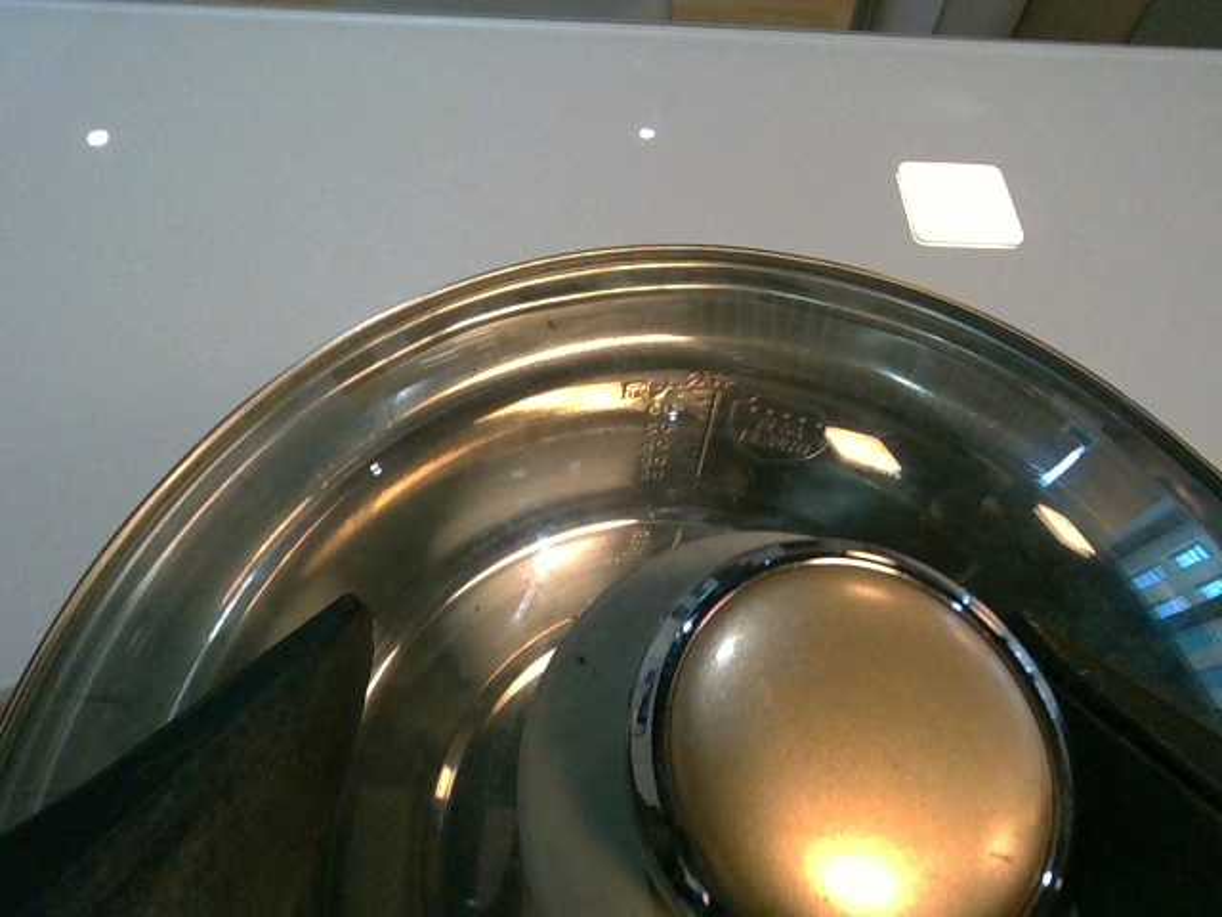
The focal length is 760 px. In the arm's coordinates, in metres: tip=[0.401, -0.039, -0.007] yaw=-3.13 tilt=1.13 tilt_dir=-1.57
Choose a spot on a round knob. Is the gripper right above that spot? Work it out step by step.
Round knob: pixel (854, 740)
Where the gripper would land: (675, 630)
Gap right in the image ≈ 0.013 m
Gap up in the image ≈ -0.020 m
Image right, in the arm's axes = (cos(yaw), sin(yaw)) = (cos(-3.13), sin(-3.13)) = (-1.000, -0.012)
Image up, in the arm's axes = (-sin(yaw), cos(yaw)) = (0.012, -1.000)
Move = gap right · image right + gap up · image up = 0.013 · (-1.000, -0.012) + (-0.020) · (0.012, -1.000) = (-0.013, 0.020) m
New position = tip + move = (0.401, -0.039) + (-0.013, 0.020) = (0.388, -0.019) m
Distance to move = √((-0.013)² + 0.020²) = 0.024 m
Lined up (within 0.02 m)? 0.024 ≥ 0.02, so no
